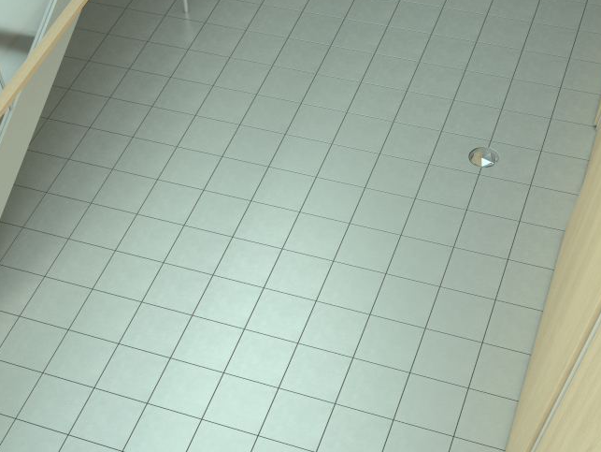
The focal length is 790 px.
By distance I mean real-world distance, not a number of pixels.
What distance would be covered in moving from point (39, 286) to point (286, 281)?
1.48 metres

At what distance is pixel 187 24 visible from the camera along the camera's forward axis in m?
6.67

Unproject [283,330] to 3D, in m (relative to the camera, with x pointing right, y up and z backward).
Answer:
(-0.09, -0.57, -4.59)

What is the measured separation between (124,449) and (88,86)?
9.94 feet

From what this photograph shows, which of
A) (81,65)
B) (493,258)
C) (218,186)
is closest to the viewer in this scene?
(493,258)

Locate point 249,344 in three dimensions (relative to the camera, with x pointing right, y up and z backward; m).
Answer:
(-0.28, -0.63, -4.52)

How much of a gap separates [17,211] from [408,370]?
2708 millimetres

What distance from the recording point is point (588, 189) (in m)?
4.36

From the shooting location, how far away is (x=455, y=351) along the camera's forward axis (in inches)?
176

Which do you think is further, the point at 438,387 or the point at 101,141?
the point at 101,141

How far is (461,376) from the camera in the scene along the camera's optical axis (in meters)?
4.36

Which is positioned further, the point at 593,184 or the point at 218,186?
the point at 218,186

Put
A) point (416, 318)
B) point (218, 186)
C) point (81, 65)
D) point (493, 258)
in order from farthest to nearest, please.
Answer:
1. point (81, 65)
2. point (218, 186)
3. point (493, 258)
4. point (416, 318)

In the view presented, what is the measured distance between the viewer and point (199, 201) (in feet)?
17.5

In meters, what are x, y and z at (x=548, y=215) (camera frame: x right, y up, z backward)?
(1.50, 0.04, -5.22)

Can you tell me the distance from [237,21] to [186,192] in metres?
1.77

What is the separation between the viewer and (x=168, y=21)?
6709 mm

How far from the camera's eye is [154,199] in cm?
536

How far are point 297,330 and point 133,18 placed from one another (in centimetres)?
321

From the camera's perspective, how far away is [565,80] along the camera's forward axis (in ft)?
20.1

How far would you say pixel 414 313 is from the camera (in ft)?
15.3

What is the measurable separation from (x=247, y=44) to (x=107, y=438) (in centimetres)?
338

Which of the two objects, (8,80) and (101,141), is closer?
(8,80)
